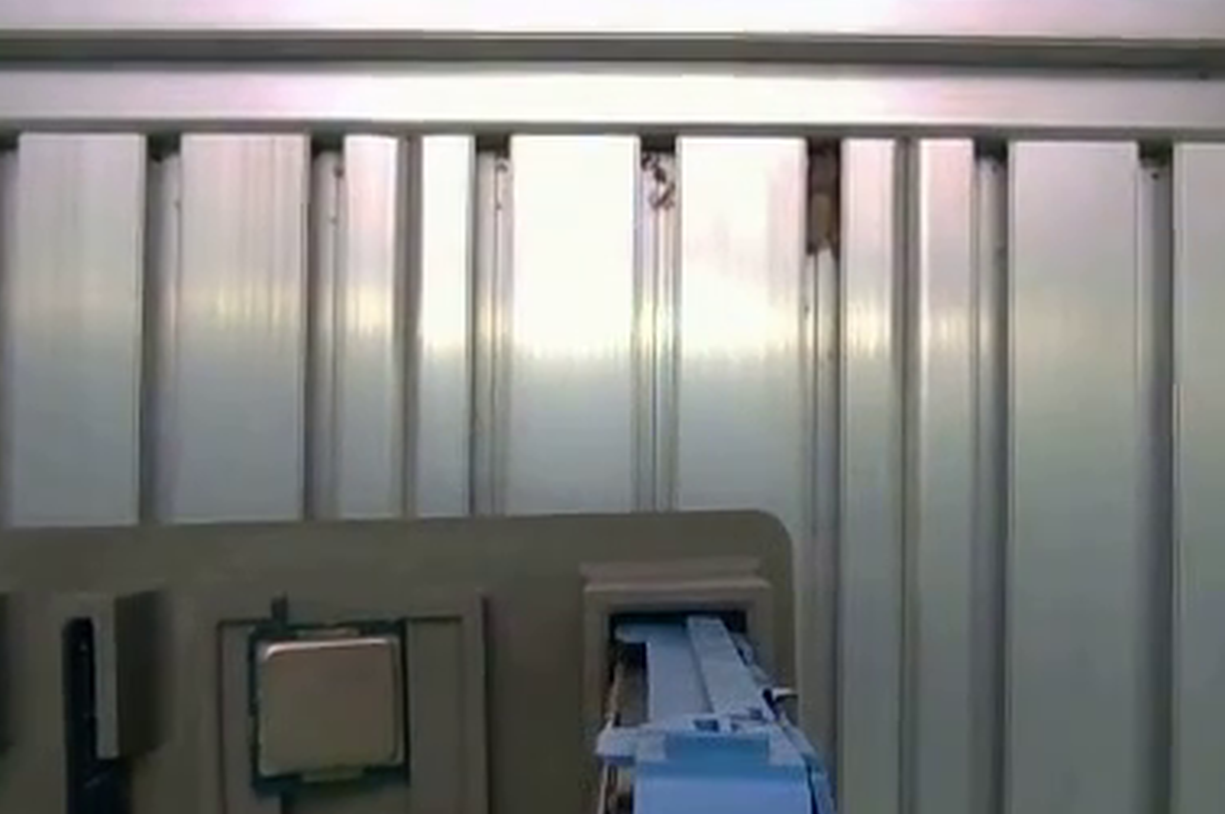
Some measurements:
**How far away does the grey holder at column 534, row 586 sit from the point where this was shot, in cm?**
29.8 cm.

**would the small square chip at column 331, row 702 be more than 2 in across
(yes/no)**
No.

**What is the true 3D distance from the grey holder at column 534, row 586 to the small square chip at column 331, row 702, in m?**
0.053 m.

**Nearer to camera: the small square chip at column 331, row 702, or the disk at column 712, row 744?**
The disk.

